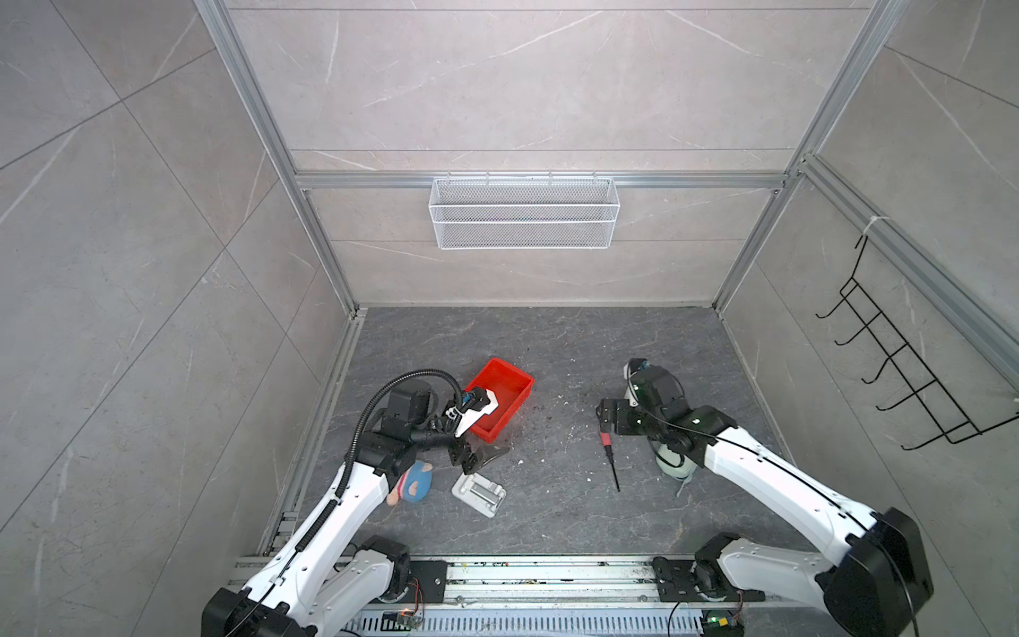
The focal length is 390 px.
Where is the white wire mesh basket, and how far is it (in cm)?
(494, 220), 102.5 cm
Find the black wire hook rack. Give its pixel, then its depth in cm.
(925, 385), 63.6 cm
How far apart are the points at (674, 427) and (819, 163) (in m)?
0.741
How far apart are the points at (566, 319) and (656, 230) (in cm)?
36.0
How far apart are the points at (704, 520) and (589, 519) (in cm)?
24.6
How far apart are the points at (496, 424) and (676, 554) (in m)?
0.458
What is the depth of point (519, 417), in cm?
98.7
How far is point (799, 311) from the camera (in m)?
0.949
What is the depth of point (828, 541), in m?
0.431
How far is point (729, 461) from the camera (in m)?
0.529
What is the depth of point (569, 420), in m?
0.979
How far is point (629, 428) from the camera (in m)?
0.744
